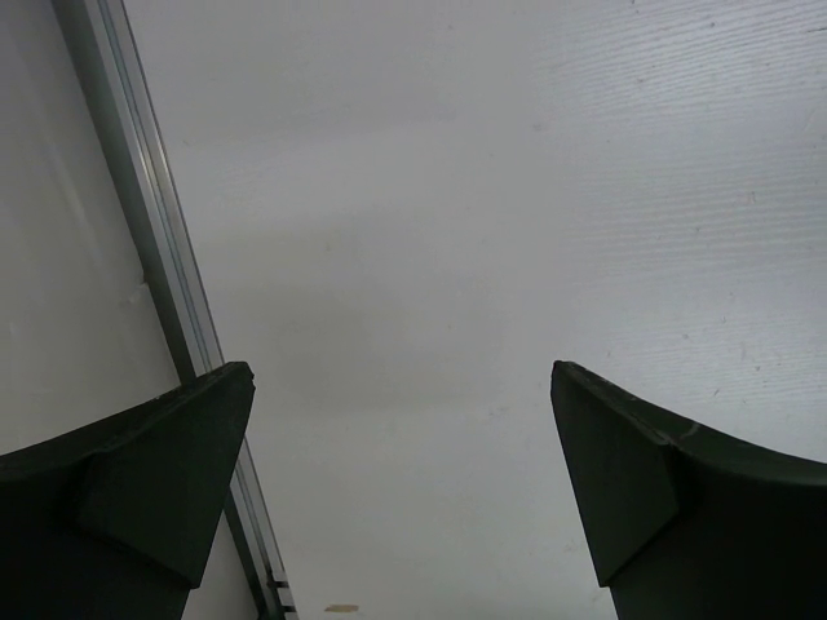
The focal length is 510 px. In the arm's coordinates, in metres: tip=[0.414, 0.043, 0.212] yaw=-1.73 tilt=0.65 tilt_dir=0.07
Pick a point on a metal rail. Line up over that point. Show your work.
Metal rail: at (155, 258)
Spot straight below the gripper: (460, 268)
Offset right in the image ≈ -0.259 m
Offset up in the image ≈ -0.003 m
Image right, in the arm's axes = (cos(yaw), sin(yaw)) = (cos(-1.73), sin(-1.73)) = (-0.159, -0.987)
Image up, in the arm's axes = (-sin(yaw), cos(yaw)) = (0.987, -0.159)
Move = offset right * image right + offset up * image up = -0.259 * (-0.159, -0.987) + (-0.003) * (0.987, -0.159) = (0.038, 0.256) m
Target = tip + move = (0.414, 0.043) + (0.038, 0.256) = (0.452, 0.299) m
Distance to move = sqrt(0.038^2 + 0.256^2) = 0.259 m
Lined up before moving (within 0.02 m)? 0.259 >= 0.02, so no
